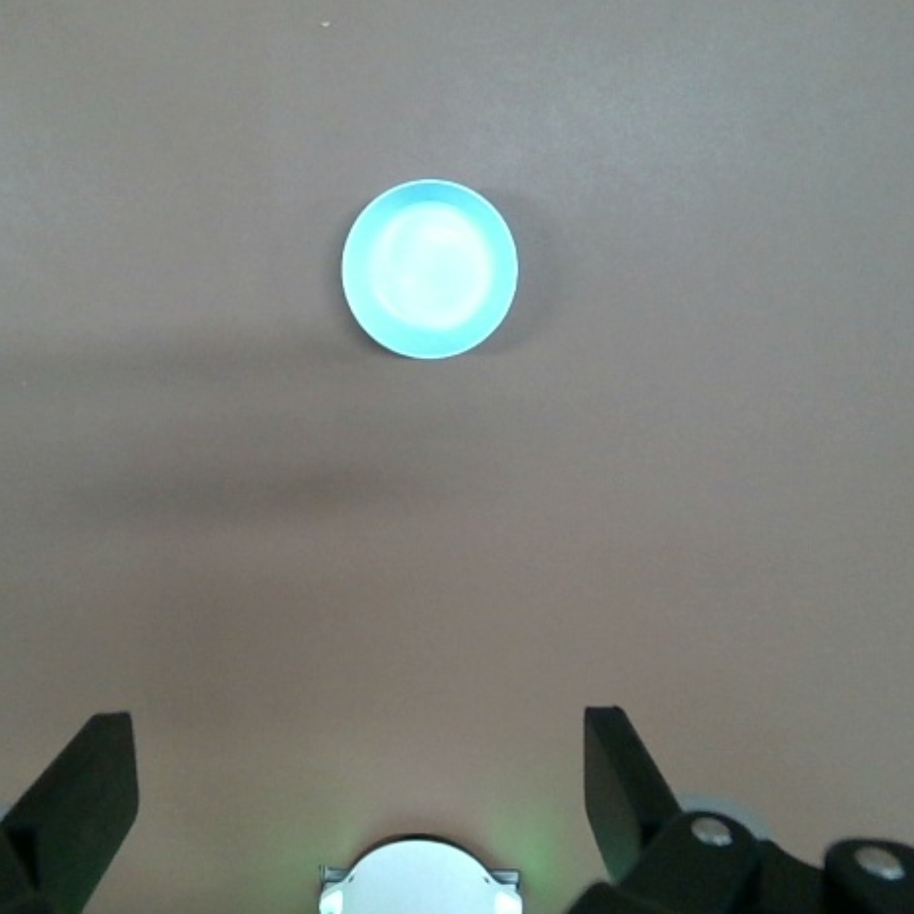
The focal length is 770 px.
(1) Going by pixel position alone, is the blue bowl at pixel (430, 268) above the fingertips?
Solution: Yes.
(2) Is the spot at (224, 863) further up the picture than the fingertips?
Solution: No.
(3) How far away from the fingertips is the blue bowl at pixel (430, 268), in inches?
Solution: Roughly 16.9 inches.
